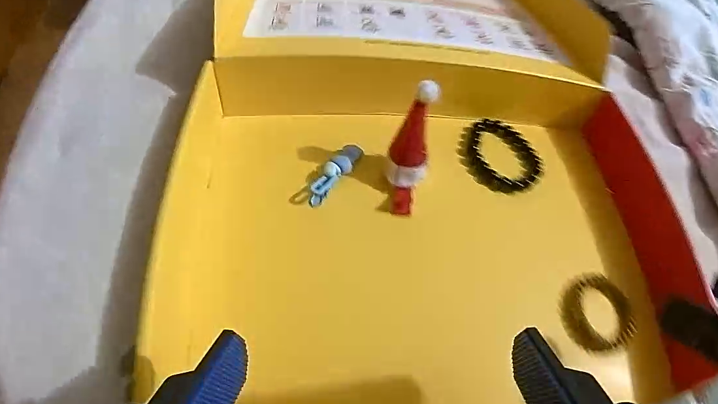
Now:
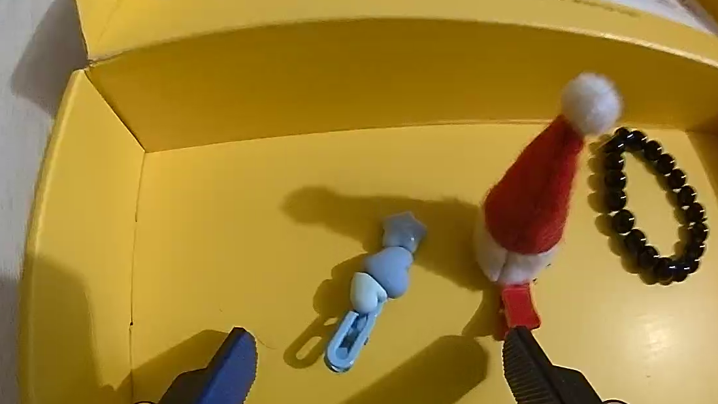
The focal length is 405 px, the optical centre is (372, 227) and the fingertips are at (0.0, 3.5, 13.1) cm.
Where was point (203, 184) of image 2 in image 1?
[250, 136]
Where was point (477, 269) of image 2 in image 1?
[385, 180]
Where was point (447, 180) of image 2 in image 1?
[375, 143]
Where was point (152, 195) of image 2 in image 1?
[224, 139]
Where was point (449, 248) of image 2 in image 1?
[372, 173]
